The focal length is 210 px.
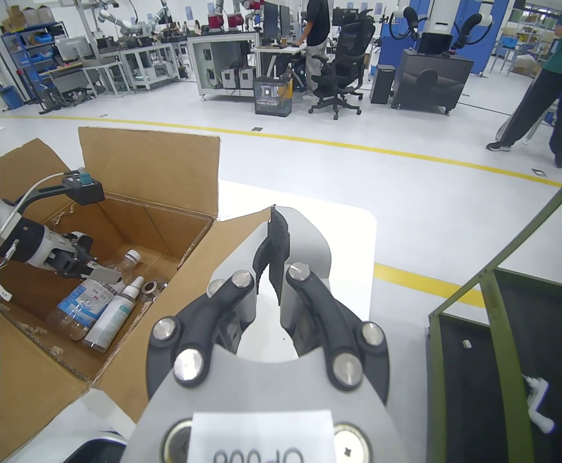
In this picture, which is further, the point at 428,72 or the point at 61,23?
the point at 61,23

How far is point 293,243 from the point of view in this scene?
0.327 feet

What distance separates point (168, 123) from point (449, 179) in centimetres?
316.0

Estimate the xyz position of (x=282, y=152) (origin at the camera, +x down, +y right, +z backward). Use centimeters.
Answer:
(-70.8, 9.2, -201.9)

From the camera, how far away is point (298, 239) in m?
0.101

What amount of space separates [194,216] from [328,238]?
302 millimetres

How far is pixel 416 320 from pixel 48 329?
120.6cm

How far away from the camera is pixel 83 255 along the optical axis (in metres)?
0.300

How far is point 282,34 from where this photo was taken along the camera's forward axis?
8.913 ft

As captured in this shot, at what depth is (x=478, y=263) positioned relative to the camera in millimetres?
1097

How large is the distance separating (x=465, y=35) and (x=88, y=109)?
574.0 centimetres

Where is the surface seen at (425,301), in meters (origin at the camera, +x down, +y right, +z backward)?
(0.362, 0.740, -0.975)

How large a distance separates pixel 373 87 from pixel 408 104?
544 millimetres

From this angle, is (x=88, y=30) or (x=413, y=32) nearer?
(x=413, y=32)

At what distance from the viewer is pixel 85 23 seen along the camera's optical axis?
11.892 ft

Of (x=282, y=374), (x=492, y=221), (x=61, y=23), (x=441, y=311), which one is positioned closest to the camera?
(x=282, y=374)

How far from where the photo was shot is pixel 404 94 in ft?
8.609

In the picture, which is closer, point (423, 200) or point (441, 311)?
point (441, 311)

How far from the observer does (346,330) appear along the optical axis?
6.5 centimetres

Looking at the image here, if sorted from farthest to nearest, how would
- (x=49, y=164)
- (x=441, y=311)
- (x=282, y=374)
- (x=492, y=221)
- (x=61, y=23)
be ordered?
(x=61, y=23), (x=492, y=221), (x=441, y=311), (x=49, y=164), (x=282, y=374)

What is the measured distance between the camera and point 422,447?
24.80 inches

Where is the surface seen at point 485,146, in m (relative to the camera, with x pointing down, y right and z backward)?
(-0.836, 2.222, -1.994)

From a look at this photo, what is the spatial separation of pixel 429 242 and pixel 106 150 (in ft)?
4.966
